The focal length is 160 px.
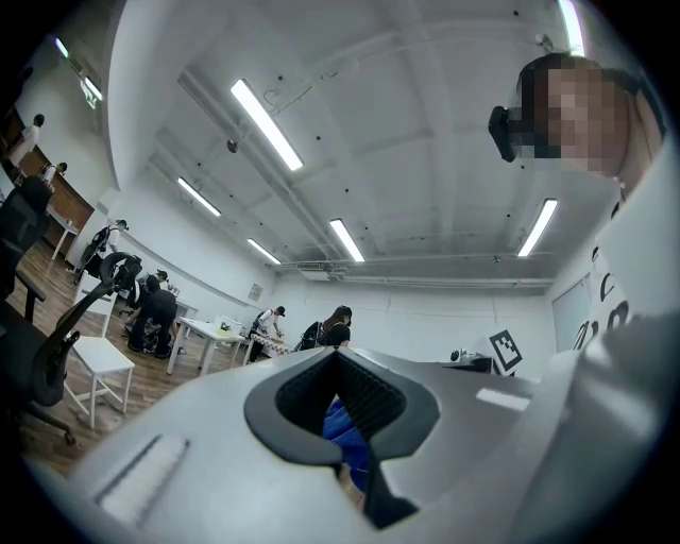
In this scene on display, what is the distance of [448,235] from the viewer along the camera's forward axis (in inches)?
126.07

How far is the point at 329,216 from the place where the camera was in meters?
3.595

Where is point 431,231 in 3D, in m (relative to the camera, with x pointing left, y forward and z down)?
(-2.210, 3.265, -0.834)

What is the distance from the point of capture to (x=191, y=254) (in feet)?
11.942

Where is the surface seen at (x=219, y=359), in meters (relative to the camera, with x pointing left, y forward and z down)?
(2.405, 2.649, 1.928)

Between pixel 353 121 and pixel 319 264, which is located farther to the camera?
pixel 319 264

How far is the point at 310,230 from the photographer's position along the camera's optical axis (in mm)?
3774

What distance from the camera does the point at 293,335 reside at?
4588 mm

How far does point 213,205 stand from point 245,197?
790 mm

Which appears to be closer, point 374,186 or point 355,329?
point 374,186

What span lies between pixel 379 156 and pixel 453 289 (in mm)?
3297

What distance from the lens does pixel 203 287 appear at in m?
3.951

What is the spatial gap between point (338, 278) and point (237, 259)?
342.5cm

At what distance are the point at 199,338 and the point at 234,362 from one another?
1377mm

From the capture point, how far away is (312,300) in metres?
4.982

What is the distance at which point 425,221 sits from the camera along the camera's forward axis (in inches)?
122.04

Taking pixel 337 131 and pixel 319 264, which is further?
pixel 319 264
